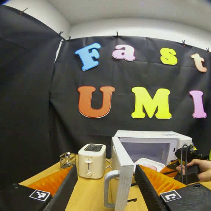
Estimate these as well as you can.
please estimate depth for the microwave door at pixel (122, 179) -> 20.7 cm.
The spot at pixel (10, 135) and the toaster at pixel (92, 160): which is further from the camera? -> The spot at pixel (10, 135).
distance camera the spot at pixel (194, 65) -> 96.5 cm.
